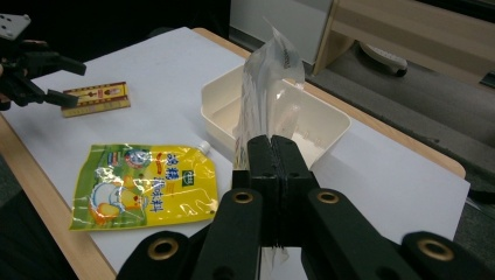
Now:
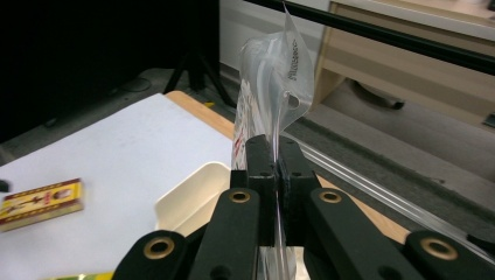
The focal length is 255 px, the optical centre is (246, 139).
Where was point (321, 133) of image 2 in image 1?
hidden
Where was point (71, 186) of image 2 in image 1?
[119, 86]
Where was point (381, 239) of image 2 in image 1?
on the gripper
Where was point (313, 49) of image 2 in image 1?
[323, 11]
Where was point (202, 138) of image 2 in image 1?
[229, 62]
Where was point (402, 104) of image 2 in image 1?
[404, 72]
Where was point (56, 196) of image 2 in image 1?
[107, 93]
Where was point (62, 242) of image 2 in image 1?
[116, 126]
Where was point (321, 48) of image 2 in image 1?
[331, 9]
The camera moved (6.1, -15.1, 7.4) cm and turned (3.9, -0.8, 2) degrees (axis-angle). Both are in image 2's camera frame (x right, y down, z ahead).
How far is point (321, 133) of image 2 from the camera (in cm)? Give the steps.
Match in image 1: hidden, so can't triangulate
Estimated depth: about 152.5 cm
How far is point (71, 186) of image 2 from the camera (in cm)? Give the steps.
Match in image 1: (119, 86)
Lens distortion: small
Corrected for the turn = (119, 86) rotated by (-3.9, 0.8, -2) degrees = (123, 108)
Disparity in y = 108 - 186 = -78 px
Pixels from centre = 108 - 139 = -31 px
Depth = (focal length * move down - pixels from centre * move ahead) / disparity = (255 * (-15.1) - (-31) * 7.4) / (-78) = (-3850.5 - (-229.4)) / (-78) = -3621.1 / (-78) = 46.4 cm
